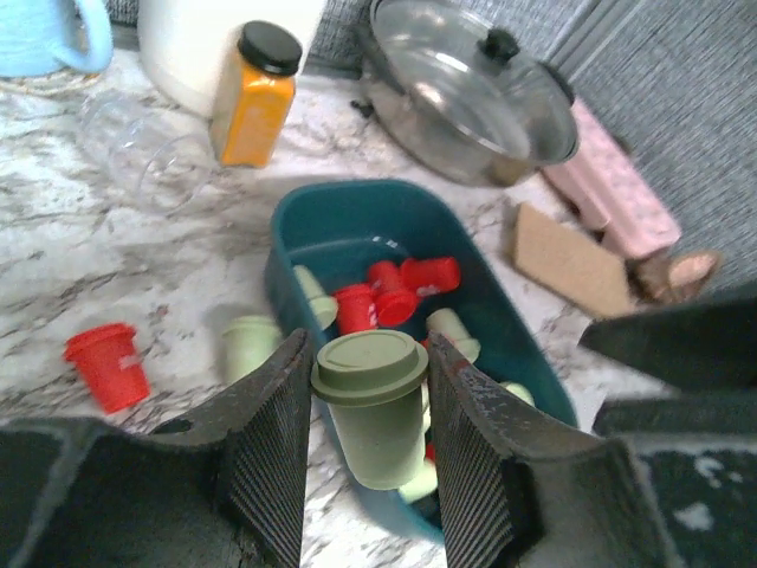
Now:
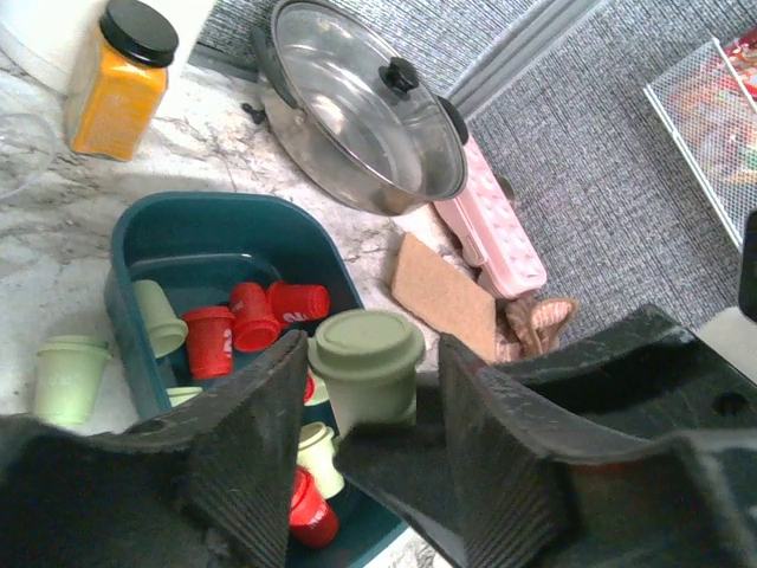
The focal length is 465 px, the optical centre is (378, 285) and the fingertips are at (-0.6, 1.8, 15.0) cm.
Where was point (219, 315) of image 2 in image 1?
[362, 292]
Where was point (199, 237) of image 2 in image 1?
[336, 225]
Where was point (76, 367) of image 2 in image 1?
[254, 343]
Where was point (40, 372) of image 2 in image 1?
[228, 349]
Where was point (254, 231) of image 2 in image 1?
[382, 215]
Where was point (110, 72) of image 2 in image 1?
[249, 88]
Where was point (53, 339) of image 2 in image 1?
[234, 320]
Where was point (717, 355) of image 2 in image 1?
out of view
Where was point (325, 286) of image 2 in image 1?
[455, 260]
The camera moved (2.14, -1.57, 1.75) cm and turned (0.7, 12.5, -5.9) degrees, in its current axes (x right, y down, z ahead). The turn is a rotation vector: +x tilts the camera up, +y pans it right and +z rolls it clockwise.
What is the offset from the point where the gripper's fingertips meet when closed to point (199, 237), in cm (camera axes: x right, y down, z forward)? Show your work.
In image 1: (336, 225)
Lens distortion: small
Without the rotation = (336, 225) rotated by (-0.7, -12.5, 5.9) degrees = (237, 219)
Parallax in x = 237 - 199 = 38 px
Pixels from centre = 237 - 378 = -141 px
Depth = (focal length * move right - pixels from centre * move ahead) / parallax = (465 * 2.14 - (-141) * 1.75) / 38 = (995.1 - (-246.75)) / 38 = 1241.85 / 38 = 32.7 cm
Right of the camera = (x - centre x) * depth / focal length = (199 - 378) * 32.7 / 465 = -12.6 cm
Down from the camera = (y - centre y) * depth / focal length = (237 - 285) * 32.7 / 465 = -3.4 cm
From the fingertips = (right, down, depth) - fingertips = (-12.6, -3.4, 32.7) - (-0.6, 1.8, 15.0) = (-12.0, -5.2, 17.7) cm
Between the fingers? no
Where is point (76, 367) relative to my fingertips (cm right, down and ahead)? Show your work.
In image 1: (254, 343)
Lens distortion: too large to triangulate
Depth ≈ 23.8 cm
Right of the camera ≈ -15.7 cm
Down from the camera ≈ 4.2 cm
From the fingertips = (right, down, depth) - fingertips = (-15.7, 4.2, 23.8) - (-0.6, 1.8, 15.0) = (-15.1, 2.4, 8.8) cm
Between the fingers? no
